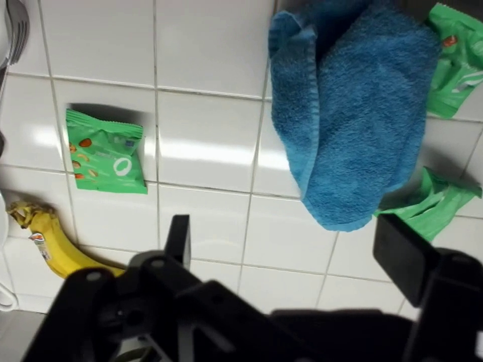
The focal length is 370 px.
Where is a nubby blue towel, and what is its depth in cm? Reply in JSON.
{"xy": [354, 53], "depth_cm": 29.8}
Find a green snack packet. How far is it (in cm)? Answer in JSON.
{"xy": [104, 140], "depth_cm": 39.4}
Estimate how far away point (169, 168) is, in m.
0.427
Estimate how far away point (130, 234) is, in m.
0.483
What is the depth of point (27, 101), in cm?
40.5
